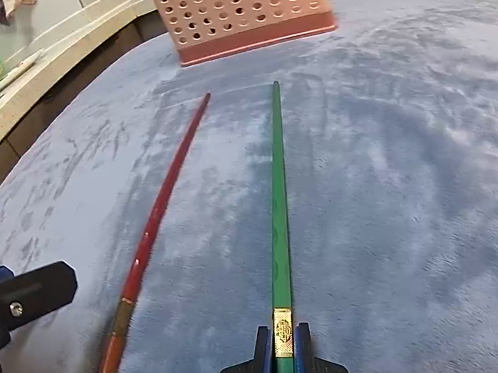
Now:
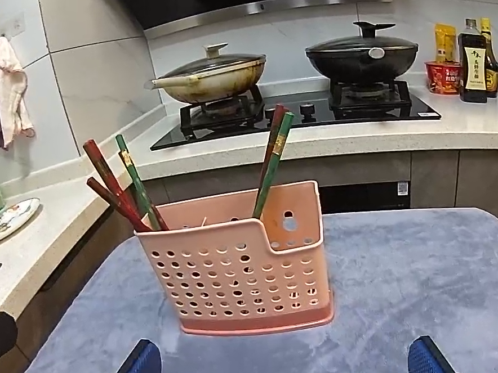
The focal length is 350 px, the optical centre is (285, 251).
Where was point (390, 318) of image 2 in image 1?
[396, 23]
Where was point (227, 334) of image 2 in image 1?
[226, 54]
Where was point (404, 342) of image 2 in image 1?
[413, 32]
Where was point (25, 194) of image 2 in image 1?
[29, 55]
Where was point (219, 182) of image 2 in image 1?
hidden
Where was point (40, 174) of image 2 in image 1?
[44, 36]
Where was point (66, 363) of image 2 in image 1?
[61, 130]
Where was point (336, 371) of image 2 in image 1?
[341, 48]
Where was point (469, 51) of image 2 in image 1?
out of view
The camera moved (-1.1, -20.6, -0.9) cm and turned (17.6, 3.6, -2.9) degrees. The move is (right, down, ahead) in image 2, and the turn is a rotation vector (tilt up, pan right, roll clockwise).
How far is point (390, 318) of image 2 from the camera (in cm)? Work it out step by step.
Match in image 1: (396, 23)
Lens distortion: too large to triangulate
Depth ~ 37.1 cm
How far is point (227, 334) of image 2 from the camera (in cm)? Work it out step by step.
Match in image 1: (226, 54)
Lens distortion: too large to triangulate
Depth ~ 39.2 cm
